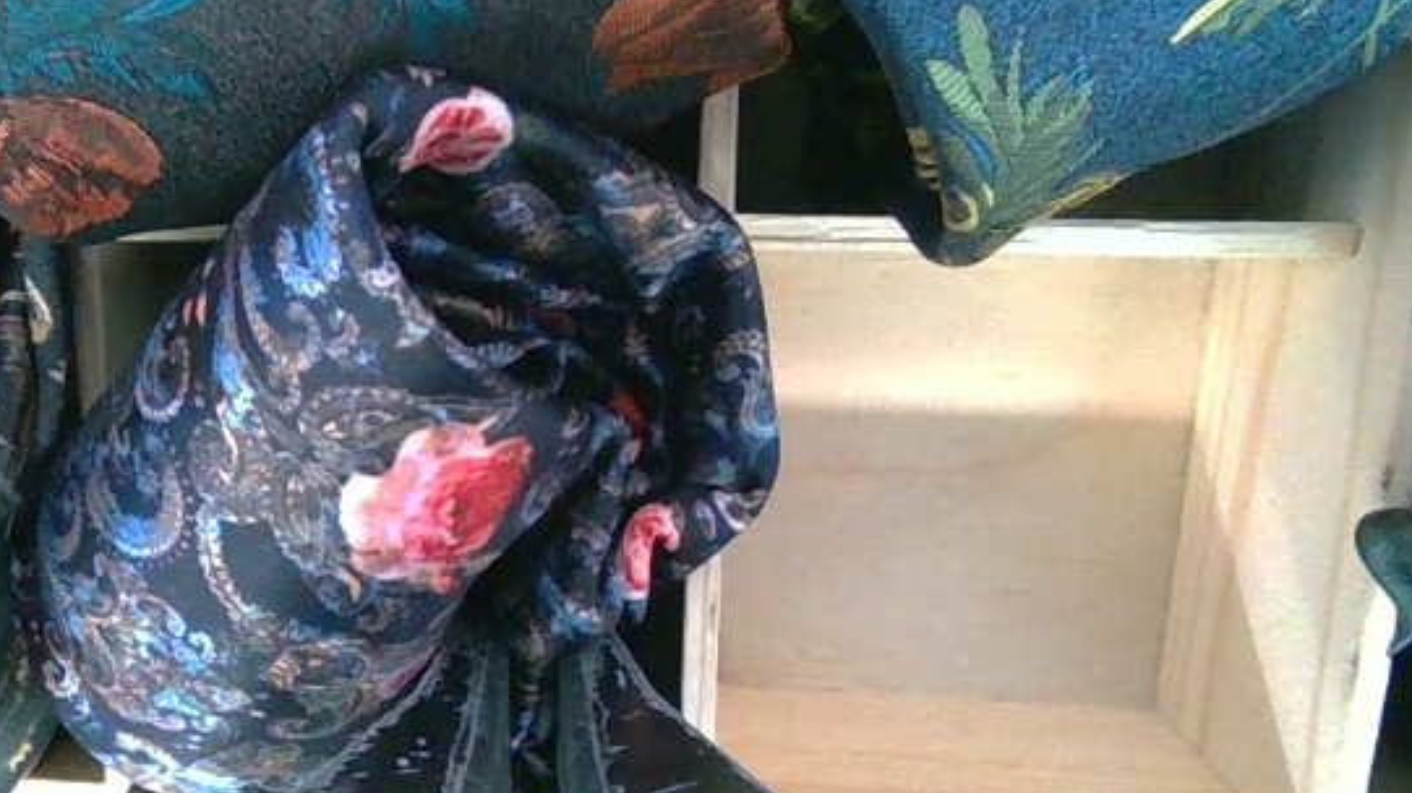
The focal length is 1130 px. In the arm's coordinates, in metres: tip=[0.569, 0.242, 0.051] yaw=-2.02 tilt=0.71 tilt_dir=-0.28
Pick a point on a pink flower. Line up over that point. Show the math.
Pink flower: pixel (418, 512)
Spot straight below the gripper: (533, 629)
Offset right in the picture ≈ -0.002 m
Offset up in the picture ≈ 0.026 m
Picture right, in the arm's axes = (cos(yaw), sin(yaw)) = (cos(-2.02), sin(-2.02)) = (-0.434, -0.901)
Picture up, in the arm's axes = (-sin(yaw), cos(yaw)) = (0.901, -0.434)
Move = offset right × picture right + offset up × picture up = -0.002 × (-0.434, -0.901) + 0.026 × (0.901, -0.434) = (0.024, -0.009) m
New position = tip + move = (0.569, 0.242) + (0.024, -0.009) = (0.593, 0.233) m
Distance to move = √(0.024² + (-0.009)²) = 0.026 m
Lined up before moving (within 0.02 m)? 0.026 ≥ 0.02, so no
